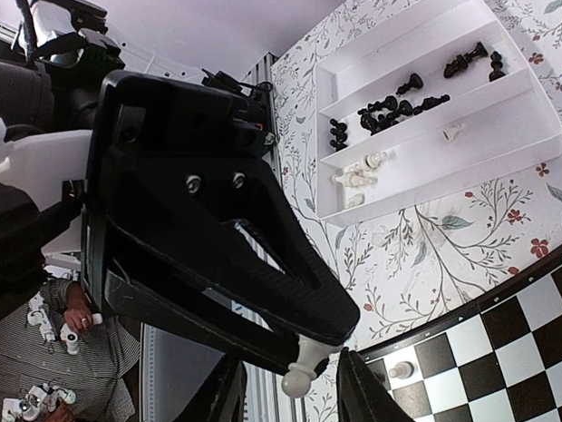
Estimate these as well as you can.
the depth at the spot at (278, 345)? 0.085 meters
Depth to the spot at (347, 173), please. 0.354 meters
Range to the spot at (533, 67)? 0.219 meters
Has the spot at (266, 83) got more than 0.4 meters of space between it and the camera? yes
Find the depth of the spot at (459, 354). 0.198 meters
